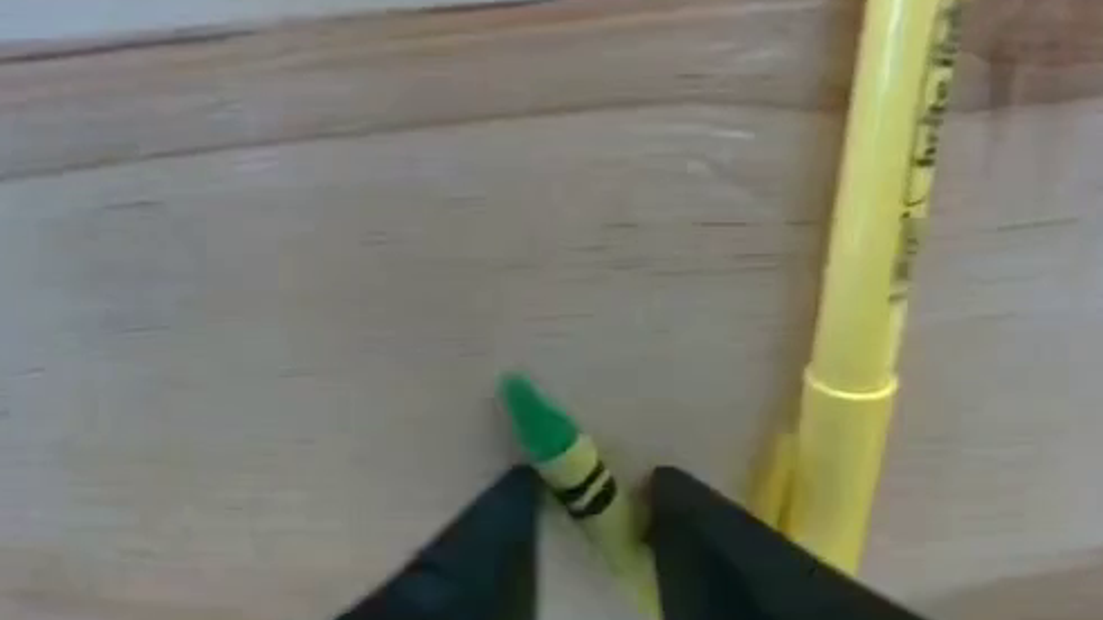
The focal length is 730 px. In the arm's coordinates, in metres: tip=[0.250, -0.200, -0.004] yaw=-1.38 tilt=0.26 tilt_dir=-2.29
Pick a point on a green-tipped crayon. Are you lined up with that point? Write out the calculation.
Green-tipped crayon: at (564, 448)
Where the gripper would land: (602, 503)
Error right in the image ≈ -0.007 m
Error up in the image ≈ 0.016 m
Image right, in the arm's axes = (cos(yaw), sin(yaw)) = (cos(-1.38), sin(-1.38)) = (0.190, -0.982)
Image up, in the arm's axes = (-sin(yaw), cos(yaw)) = (0.982, 0.190)
Move = error right × image right + error up × image up = -0.007 × (0.190, -0.982) + 0.016 × (0.982, 0.190) = (0.014, 0.010) m
New position = tip + move = (0.250, -0.200) + (0.014, 0.010) = (0.264, -0.190) m
Distance to move = √(0.014² + 0.010²) = 0.017 m
Lined up (within 0.02 m)? 0.017 < 0.02, so yes
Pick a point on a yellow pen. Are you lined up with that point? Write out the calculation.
Yellow pen: at (868, 236)
Where the gripper would land: (602, 503)
Error right in the image ≈ 0.026 m
Error up in the image ≈ 0.045 m
Image right, in the arm's axes = (cos(yaw), sin(yaw)) = (cos(-1.38), sin(-1.38)) = (0.190, -0.982)
Image up, in the arm's axes = (-sin(yaw), cos(yaw)) = (0.982, 0.190)
Move = error right × image right + error up × image up = 0.026 × (0.190, -0.982) + 0.045 × (0.982, 0.190) = (0.049, -0.017) m
New position = tip + move = (0.250, -0.200) + (0.049, -0.017) = (0.299, -0.217) m
Distance to move = √(0.049² + (-0.017)²) = 0.052 m
Lined up (within 0.02 m)? 0.052 ≥ 0.02, so no
